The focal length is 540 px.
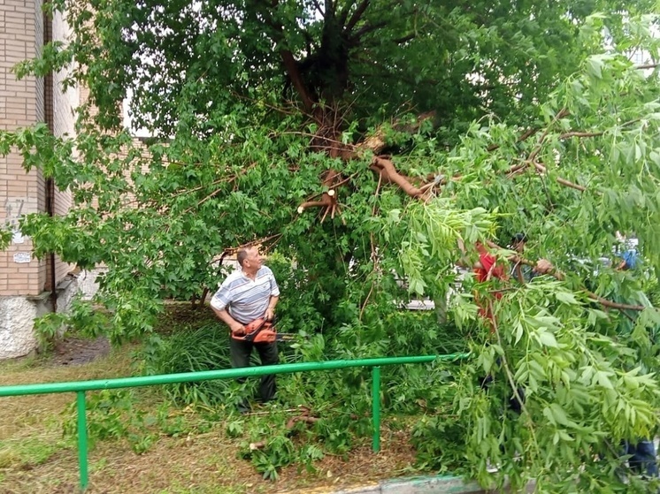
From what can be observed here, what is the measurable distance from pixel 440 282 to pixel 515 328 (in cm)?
56

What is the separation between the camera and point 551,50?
520cm

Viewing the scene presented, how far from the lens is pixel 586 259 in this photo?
337 centimetres

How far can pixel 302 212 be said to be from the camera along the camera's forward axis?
17.7 ft

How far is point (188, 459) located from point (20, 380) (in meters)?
2.82

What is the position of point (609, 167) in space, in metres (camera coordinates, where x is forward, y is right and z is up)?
(2.81, 1.45, 0.41)

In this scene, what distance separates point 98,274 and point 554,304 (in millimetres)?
3747

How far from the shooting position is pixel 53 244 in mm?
4457

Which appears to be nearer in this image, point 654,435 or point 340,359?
point 654,435

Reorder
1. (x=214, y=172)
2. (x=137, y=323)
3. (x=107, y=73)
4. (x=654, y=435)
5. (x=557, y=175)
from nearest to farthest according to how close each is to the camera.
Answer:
(x=654, y=435) < (x=557, y=175) < (x=137, y=323) < (x=214, y=172) < (x=107, y=73)

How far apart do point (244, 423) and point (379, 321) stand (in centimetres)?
137

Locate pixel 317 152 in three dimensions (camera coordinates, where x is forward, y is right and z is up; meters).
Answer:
(5.84, -0.14, 1.02)

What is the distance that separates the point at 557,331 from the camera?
255 centimetres

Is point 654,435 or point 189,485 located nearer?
point 654,435

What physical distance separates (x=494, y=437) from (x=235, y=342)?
2.48m

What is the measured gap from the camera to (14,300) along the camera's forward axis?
6.50 m

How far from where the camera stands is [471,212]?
270cm

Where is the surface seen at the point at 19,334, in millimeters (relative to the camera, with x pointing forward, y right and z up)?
(6477, -3705, -1046)

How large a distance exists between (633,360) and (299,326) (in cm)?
340

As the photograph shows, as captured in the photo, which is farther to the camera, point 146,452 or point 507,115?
point 507,115

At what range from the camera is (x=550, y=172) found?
344 centimetres

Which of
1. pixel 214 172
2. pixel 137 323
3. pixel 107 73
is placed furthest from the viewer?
pixel 107 73

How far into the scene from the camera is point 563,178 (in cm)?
346
